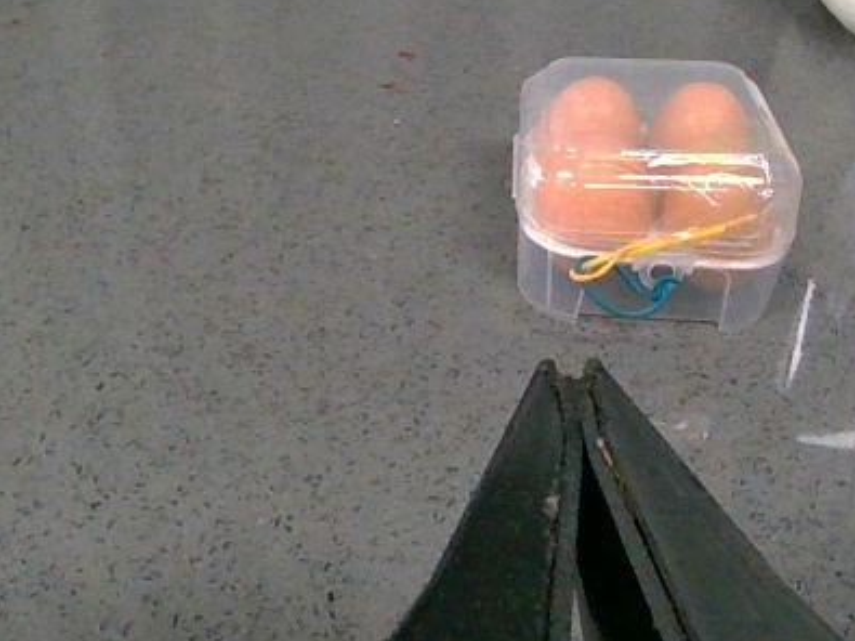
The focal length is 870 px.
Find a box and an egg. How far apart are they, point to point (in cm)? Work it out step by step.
Box: at (656, 169), depth ≈ 30.1 cm
Egg: at (700, 120), depth ≈ 33.5 cm
Difference across the image ≈ 3.2 cm
Depth difference = 33.5 - 30.1 = 3.4 cm
Straight-line distance = √(difference across the image² + depth difference²) = √(3.2² + 3.4²) = 4.7 cm
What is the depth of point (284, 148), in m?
0.417
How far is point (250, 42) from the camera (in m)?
0.528
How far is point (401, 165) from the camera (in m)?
0.408
